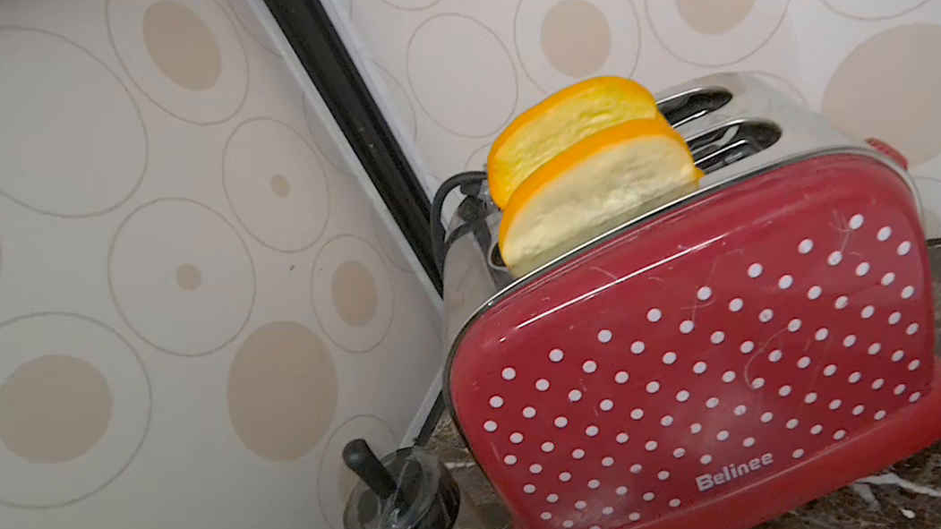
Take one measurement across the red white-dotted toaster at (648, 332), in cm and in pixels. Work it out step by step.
Real span ≈ 23.2 cm
Edges: (452, 411), (920, 225)
Span in the image = √((920 - 452)² + (411 - 225)²) = 504 px
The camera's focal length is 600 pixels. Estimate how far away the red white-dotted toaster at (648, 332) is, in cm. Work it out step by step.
Distance = focal length × real span / span in the image = 600 × 23.2 / 504 = 27.6 cm
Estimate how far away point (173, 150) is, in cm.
42.5
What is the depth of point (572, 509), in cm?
33.3
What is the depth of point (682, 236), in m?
0.263
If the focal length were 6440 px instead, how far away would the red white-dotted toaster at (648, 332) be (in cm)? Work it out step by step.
Distance = focal length × real span / span in the image = 6440 × 23.2 / 504 = 296.4 cm
